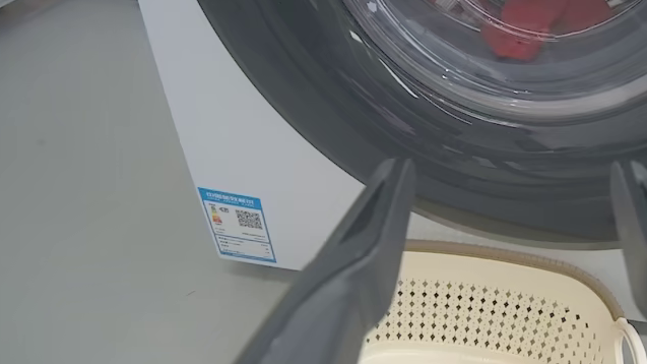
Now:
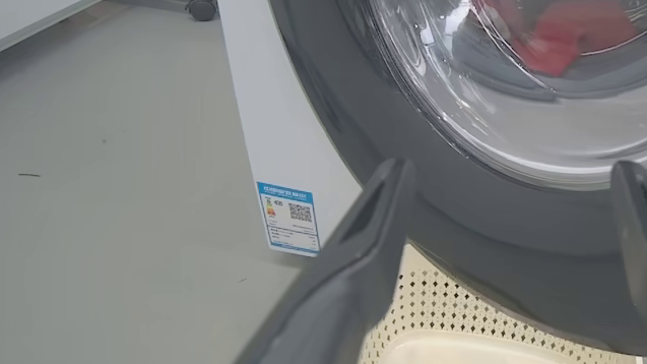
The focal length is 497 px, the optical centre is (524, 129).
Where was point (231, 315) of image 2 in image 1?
[179, 332]
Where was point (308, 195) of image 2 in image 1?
[256, 201]
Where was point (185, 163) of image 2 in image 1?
[130, 164]
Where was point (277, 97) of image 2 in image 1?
[217, 93]
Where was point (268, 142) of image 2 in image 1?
[210, 144]
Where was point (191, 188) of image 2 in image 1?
[136, 192]
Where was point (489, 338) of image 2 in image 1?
[461, 347]
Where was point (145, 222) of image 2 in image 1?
[85, 230]
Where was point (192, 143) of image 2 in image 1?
[138, 142]
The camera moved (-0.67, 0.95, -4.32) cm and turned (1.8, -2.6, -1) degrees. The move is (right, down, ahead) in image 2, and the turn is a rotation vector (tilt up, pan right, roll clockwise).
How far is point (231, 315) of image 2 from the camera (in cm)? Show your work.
Match in image 1: (179, 332)
Lens distortion: too large to triangulate
Estimated depth: about 57.0 cm
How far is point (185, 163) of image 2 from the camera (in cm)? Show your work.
Match in image 1: (130, 164)
Lens distortion: too large to triangulate
Estimated depth: about 76.5 cm
